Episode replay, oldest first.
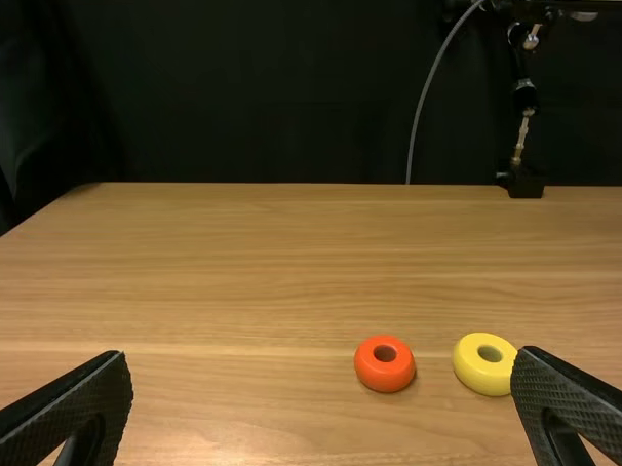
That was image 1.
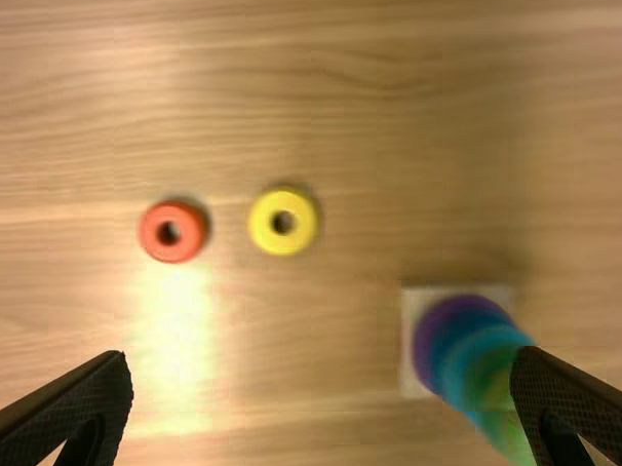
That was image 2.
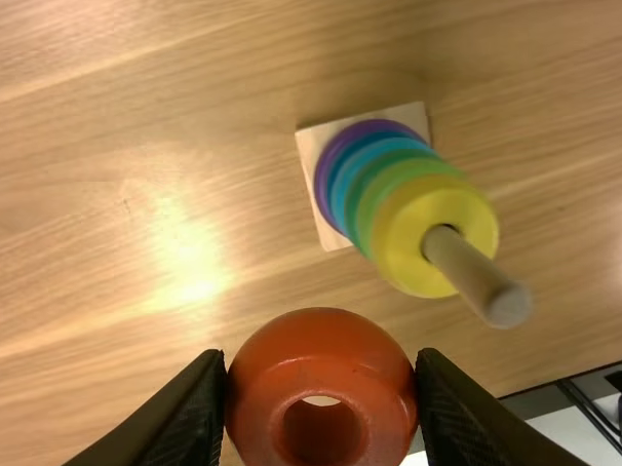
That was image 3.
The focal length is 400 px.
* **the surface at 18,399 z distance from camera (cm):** 31.5
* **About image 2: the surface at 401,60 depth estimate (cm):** 27.9
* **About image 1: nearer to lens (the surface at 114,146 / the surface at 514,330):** surface at 514,330
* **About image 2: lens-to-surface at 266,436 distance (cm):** 30.9
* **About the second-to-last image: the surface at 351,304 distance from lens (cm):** 30.0
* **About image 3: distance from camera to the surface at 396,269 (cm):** 15.1
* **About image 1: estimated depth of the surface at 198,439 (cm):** 25.3
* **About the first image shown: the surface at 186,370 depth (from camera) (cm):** 30.2
